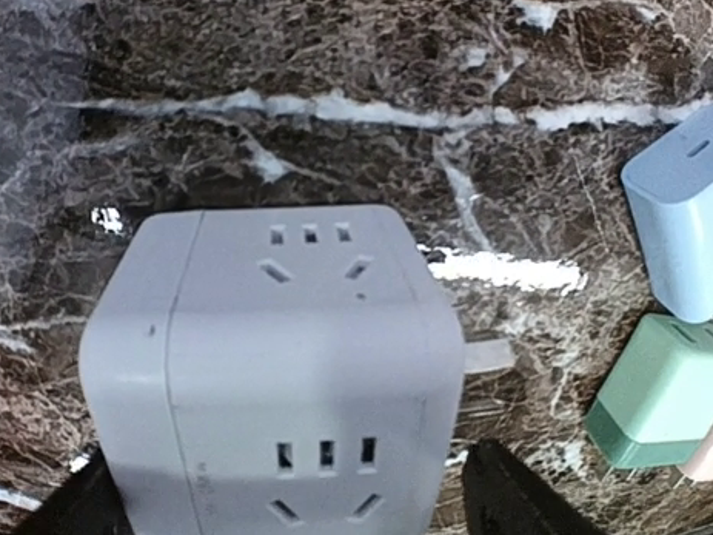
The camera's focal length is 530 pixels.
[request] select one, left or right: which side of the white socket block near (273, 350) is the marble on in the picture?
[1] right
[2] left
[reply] 2
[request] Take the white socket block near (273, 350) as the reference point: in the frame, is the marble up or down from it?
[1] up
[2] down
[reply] 1
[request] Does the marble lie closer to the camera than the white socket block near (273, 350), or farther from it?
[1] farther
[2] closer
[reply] 1
